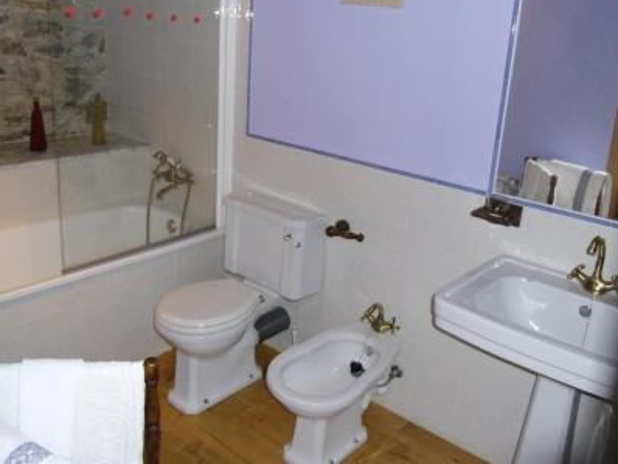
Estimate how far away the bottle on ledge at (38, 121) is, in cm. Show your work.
Edge pixels: (38, 97), (37, 152)
Actual size ≈ 28.7 cm
Apparent size = √((38 − 37)² + (152 − 97)²) = 55 px
Focal length ≈ 580 px
Depth = focal length × actual size / apparent size = 580 × 28.7 / 55 = 302.7 cm
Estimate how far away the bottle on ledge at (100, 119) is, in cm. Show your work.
Edge pixels: (99, 93), (97, 145)
Actual size ≈ 29.8 cm
Apparent size = √((99 − 97)² + (145 − 93)²) = 52 px
Depth = focal length × actual size / apparent size = 580 × 29.8 / 52 = 332.4 cm
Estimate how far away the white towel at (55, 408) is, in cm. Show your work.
Edge pixels: (77, 359), (62, 458)
Actual size ≈ 20.4 cm
Apparent size = √((77 − 62)² + (458 − 359)²) = 100 px
Depth = focal length × actual size / apparent size = 580 × 20.4 / 100 = 118.3 cm
